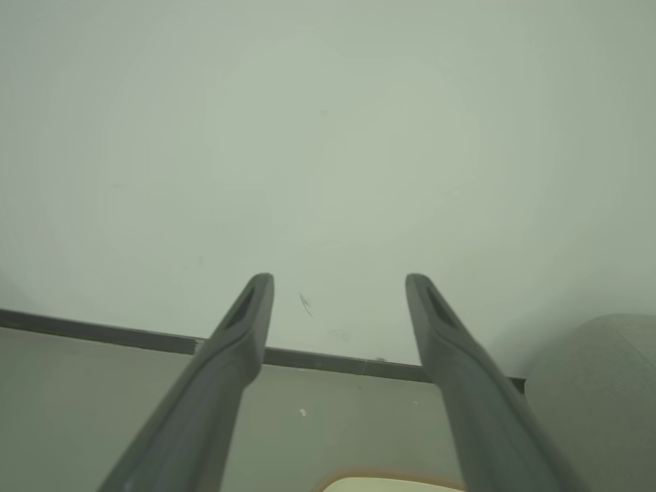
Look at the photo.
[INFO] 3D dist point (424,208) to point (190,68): 411 mm.
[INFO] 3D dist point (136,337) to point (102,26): 563 mm.
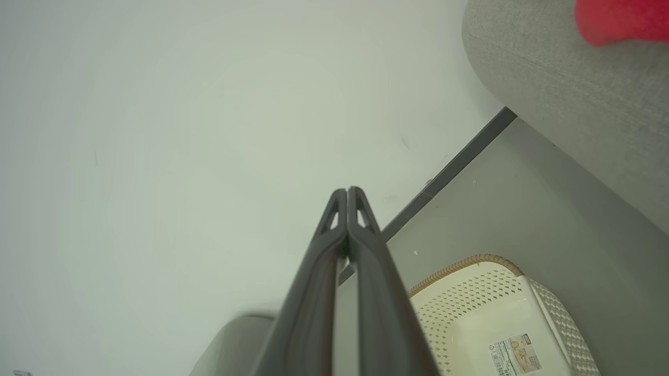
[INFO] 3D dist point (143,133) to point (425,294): 684 mm.
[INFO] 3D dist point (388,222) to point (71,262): 936 mm.
